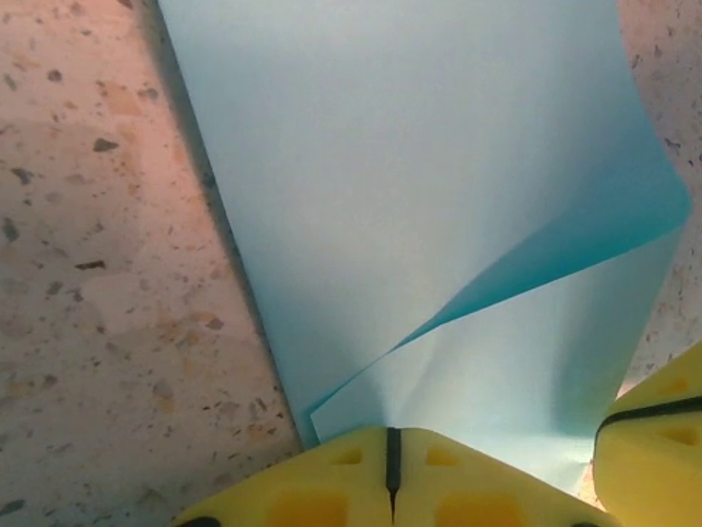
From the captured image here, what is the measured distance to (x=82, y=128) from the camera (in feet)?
0.231

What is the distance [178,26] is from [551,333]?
0.294 feet

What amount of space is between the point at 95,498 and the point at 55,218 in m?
0.037

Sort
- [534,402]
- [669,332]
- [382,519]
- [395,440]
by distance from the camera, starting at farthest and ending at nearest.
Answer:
[669,332], [534,402], [395,440], [382,519]

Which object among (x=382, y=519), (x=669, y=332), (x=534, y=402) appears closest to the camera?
(x=382, y=519)

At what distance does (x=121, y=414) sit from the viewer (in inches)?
2.99

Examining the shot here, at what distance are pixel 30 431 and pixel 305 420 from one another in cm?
3.7

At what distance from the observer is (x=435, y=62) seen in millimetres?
95

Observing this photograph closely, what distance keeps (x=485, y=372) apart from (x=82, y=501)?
0.229 feet

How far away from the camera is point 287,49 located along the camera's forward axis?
0.269ft

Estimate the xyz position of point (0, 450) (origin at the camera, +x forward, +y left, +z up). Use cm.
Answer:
(7.0, 4.2, -2.2)

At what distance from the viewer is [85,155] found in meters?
0.071

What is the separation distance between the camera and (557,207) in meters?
0.113

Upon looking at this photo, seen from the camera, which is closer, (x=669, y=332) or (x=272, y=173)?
(x=272, y=173)

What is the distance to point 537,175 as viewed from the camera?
109mm

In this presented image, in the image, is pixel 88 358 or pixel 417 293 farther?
pixel 417 293

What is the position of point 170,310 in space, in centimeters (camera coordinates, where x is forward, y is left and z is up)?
(7.8, 2.4, -0.6)

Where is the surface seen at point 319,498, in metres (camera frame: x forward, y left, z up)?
(0.071, 0.004, -0.030)

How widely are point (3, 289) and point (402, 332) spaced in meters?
0.058

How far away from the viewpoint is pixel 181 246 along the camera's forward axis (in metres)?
0.077

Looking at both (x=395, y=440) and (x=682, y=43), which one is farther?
(x=682, y=43)

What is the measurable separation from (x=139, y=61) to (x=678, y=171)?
4.89 inches

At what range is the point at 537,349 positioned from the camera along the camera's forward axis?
4.48 inches
